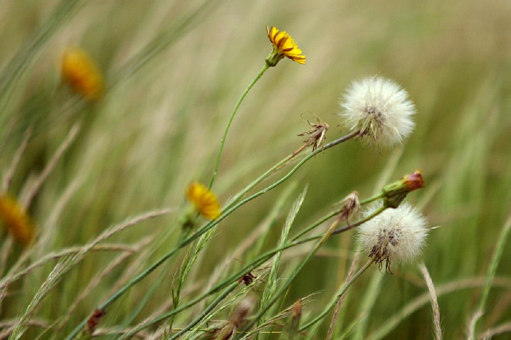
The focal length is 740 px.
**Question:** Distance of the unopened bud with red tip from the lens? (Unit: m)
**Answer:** approximately 0.321 meters

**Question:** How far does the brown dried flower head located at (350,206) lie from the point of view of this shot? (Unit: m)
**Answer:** approximately 0.324 meters

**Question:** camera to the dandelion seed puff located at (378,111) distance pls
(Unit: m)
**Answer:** approximately 0.355 meters

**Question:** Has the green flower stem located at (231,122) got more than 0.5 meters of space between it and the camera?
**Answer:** no

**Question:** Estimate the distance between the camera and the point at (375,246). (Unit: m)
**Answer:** approximately 0.349 meters

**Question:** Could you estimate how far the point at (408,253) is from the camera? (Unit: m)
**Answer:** approximately 0.346 meters

